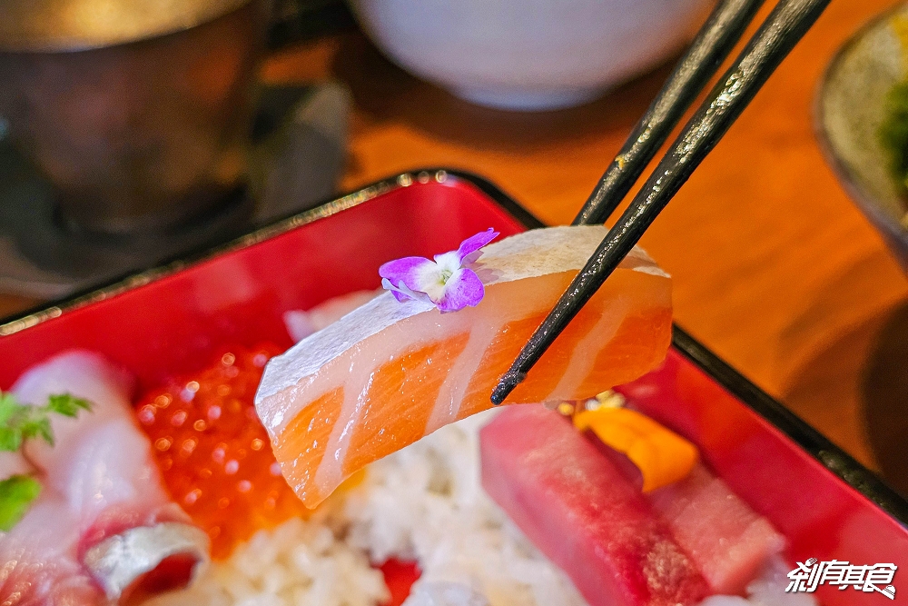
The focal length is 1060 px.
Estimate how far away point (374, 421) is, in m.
0.164
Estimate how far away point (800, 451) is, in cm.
17.6
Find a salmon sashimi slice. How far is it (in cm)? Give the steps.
Location: (455, 356)
Opposite edges: (266, 425), (669, 280)
Size in pixels = √((669 − 266)² + (425 − 280)²) = 428 px
Real size ≈ 6.6 cm
Depth = focal length × real size ÷ size in pixels = 1060 × 6.6 ÷ 428 = 16.3 cm
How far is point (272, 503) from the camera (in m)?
0.204
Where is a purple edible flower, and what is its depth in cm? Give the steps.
Location: (439, 276)
Opposite edges: (384, 287), (498, 233)
Size in pixels = √((498 − 384)² + (287 − 233)²) = 126 px
Real size ≈ 1.9 cm
Depth = focal length × real size ÷ size in pixels = 1060 × 1.9 ÷ 126 = 16.0 cm
